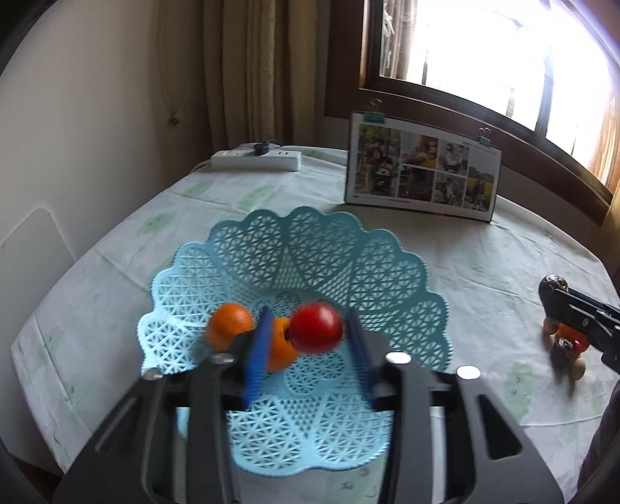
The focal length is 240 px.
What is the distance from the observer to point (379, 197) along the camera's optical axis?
348 mm

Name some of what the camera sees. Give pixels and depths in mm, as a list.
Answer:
- blue lattice basket [349,271]: 221 mm
- red tomato [316,328]: 105 mm

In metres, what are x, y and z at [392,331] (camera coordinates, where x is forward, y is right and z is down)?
(0.173, 0.067, 0.060)

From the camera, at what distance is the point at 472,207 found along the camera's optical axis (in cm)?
34.4

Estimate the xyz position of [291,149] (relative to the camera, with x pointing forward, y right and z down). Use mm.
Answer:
(520, -39, -247)

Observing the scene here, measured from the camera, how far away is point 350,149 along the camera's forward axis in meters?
0.321

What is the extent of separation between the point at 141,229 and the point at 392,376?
365 millimetres

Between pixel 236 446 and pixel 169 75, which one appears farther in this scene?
pixel 169 75

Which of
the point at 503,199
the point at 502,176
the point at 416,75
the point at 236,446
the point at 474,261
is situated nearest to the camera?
the point at 236,446

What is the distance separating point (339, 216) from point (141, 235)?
0.277m

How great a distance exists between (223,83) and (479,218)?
2.624 ft

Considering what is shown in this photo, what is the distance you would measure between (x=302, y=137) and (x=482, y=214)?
0.588m

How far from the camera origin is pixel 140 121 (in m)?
0.476

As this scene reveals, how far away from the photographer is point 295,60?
20.96 inches

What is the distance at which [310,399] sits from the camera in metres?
0.149

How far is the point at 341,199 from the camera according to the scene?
36.7cm

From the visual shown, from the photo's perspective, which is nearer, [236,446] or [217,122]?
[236,446]

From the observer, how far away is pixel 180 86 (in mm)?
534
